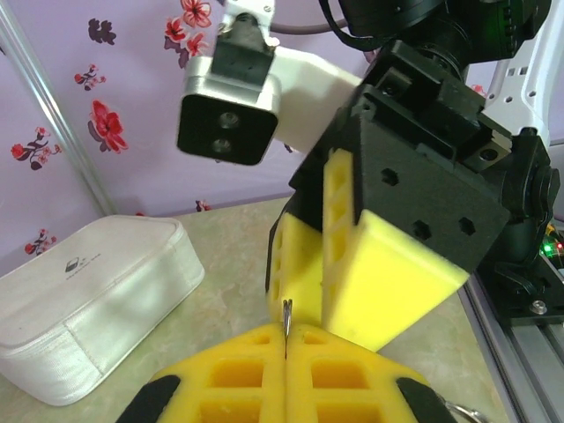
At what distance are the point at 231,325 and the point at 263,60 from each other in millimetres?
356

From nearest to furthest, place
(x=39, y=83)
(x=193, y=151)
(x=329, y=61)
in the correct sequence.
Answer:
(x=193, y=151) → (x=329, y=61) → (x=39, y=83)

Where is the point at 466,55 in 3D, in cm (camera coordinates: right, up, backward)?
(10.4, 8.8, -19.3)

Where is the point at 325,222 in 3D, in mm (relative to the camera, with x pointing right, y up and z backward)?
(15, -4, -116)

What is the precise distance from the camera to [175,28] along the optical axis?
64.2 centimetres

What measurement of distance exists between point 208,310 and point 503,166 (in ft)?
1.23

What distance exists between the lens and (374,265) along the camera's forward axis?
9.3 cm

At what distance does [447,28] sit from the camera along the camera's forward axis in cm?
18.7

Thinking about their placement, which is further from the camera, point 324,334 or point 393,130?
point 393,130

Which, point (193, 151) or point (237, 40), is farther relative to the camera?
point (193, 151)

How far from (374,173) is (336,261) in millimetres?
28

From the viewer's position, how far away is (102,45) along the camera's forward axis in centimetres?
67.7

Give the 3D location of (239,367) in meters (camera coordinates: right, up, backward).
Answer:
(-0.009, -0.032, -0.071)

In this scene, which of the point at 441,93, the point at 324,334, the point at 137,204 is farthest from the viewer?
the point at 137,204

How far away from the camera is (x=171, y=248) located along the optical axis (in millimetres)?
468

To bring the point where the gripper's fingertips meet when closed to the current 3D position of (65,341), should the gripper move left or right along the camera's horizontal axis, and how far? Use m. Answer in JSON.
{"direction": "left", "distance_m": 0.229}

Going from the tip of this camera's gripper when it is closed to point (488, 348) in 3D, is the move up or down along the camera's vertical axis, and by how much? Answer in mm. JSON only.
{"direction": "down", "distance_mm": 97}

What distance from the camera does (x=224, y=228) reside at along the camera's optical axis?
66.0 centimetres

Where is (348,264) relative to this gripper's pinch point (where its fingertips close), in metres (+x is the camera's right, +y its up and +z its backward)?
(0.017, 0.015, 0.000)

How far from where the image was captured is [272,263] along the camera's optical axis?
6.43 inches

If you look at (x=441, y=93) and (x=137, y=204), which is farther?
(x=137, y=204)

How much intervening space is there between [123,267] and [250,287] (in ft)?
0.55

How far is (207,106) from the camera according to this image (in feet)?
0.45

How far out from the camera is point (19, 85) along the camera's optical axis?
27.44 inches

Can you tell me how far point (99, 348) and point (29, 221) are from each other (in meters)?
0.43

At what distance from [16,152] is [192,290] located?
48.2 cm

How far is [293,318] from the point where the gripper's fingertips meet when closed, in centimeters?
4.4
